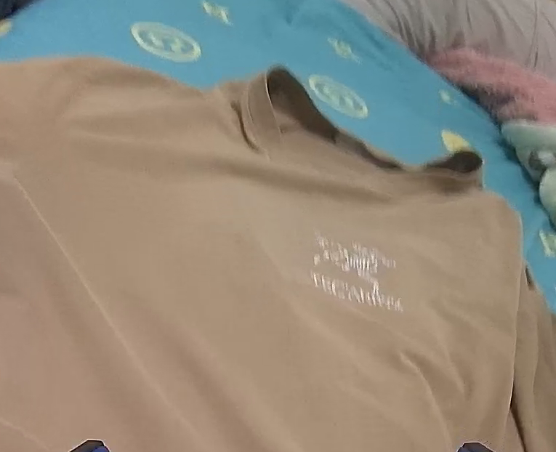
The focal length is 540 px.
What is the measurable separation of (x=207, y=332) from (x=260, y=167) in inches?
5.91

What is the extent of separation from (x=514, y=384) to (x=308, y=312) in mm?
150

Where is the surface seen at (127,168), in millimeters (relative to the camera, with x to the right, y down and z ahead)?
(-90, -37, 319)

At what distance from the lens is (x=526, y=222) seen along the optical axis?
1.926ft

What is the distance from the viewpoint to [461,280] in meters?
0.363

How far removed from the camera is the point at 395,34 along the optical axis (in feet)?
2.852

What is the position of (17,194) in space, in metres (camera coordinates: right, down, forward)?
(-0.129, -0.020, 0.249)

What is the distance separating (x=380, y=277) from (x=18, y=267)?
20.8 cm

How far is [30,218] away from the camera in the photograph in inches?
9.64

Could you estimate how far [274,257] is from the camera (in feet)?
0.990

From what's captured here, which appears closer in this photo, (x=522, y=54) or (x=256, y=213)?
(x=256, y=213)

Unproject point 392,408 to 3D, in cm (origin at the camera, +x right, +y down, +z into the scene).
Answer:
(5.5, 8.7, 24.8)

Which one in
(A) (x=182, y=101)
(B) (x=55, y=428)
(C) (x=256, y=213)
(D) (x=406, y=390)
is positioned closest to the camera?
(B) (x=55, y=428)

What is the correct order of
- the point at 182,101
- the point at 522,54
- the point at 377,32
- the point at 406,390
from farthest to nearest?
the point at 522,54 > the point at 377,32 > the point at 182,101 > the point at 406,390

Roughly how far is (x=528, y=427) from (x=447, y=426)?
7.5 centimetres

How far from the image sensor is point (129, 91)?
388mm

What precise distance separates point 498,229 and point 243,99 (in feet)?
0.773

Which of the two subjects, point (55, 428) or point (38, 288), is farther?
point (38, 288)

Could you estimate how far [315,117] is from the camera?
46.9cm

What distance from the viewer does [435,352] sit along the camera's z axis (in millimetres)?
294

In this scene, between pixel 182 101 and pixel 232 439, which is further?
pixel 182 101

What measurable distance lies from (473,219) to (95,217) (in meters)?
0.296

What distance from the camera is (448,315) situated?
1.071ft
